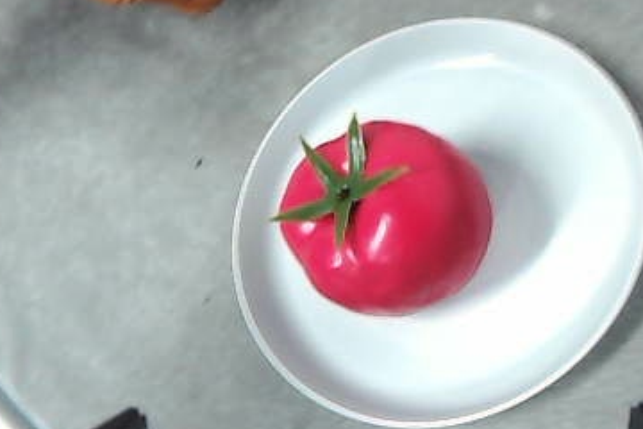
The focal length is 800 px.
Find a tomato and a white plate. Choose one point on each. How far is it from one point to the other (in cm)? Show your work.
Tomato: pixel (386, 210), depth ≈ 29.1 cm
White plate: pixel (549, 129), depth ≈ 35.1 cm
Difference in the image plane ≈ 8.0 cm
Depth difference = 35.1 − 29.1 = 6.0 cm
Total distance = √(difference in the image plane² + depth difference²) = √(8.0² + 6.0²) = 10.0 cm
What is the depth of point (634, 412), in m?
0.122
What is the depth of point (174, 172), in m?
0.428
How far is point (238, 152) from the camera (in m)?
0.417
